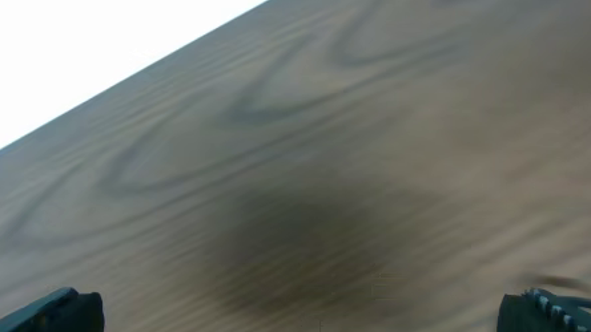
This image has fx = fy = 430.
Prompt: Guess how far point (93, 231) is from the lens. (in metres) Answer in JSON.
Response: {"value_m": 0.31}

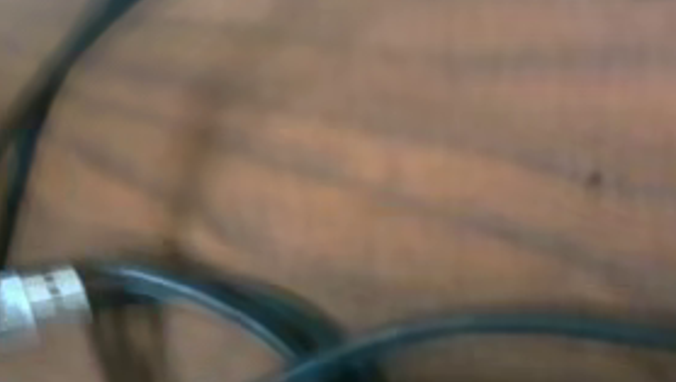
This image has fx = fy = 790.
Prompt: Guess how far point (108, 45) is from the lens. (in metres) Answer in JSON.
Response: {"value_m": 0.23}

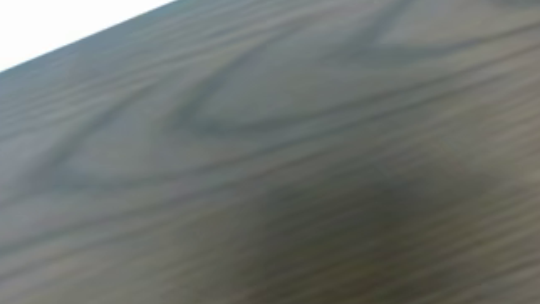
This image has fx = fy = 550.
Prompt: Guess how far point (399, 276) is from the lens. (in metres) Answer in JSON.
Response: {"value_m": 0.25}

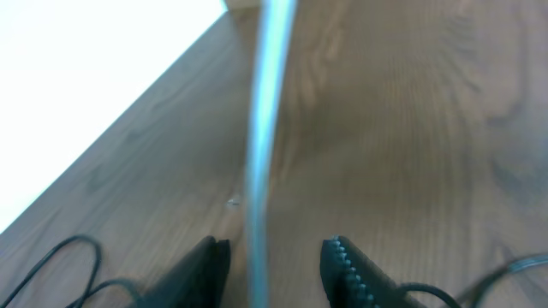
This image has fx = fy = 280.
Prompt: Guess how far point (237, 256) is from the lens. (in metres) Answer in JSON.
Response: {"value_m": 0.24}

